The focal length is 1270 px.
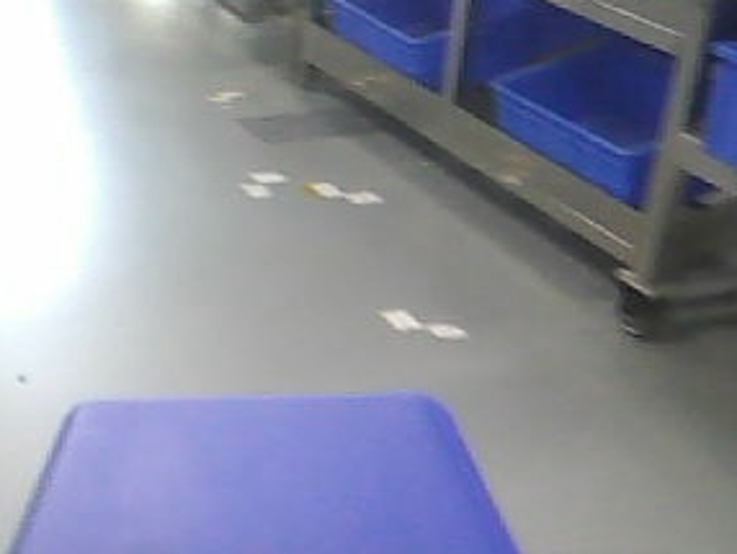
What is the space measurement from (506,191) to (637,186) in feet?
1.73

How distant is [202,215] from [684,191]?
939 mm

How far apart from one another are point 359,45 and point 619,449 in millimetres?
1460

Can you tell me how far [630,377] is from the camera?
7.087ft

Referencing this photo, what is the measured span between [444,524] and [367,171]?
2767 millimetres

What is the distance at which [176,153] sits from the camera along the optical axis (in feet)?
9.30

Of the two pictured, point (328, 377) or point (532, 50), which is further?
point (532, 50)

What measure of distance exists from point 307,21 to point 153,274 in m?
1.18

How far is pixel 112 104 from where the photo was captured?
3.06 metres

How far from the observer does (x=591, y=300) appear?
94.70 inches

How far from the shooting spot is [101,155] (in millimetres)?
2778

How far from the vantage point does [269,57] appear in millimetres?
3494

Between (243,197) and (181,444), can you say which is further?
(243,197)

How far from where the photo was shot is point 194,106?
10.189 ft

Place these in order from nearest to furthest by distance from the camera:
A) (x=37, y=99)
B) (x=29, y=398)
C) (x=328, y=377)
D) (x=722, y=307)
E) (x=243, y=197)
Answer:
(x=29, y=398)
(x=328, y=377)
(x=722, y=307)
(x=243, y=197)
(x=37, y=99)

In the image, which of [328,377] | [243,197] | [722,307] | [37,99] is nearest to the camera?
[328,377]

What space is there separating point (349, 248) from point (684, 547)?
0.96 meters

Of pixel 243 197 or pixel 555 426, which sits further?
pixel 243 197

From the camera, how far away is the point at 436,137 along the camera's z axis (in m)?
2.83

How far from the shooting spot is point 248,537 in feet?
0.33

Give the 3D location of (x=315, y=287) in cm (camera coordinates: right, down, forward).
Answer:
(-9.8, 1.9, 234.5)

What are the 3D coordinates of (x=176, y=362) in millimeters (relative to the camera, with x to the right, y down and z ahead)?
(-315, 139, 2057)

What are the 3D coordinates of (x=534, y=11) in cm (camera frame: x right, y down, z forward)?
(35.2, -56.9, 277.3)
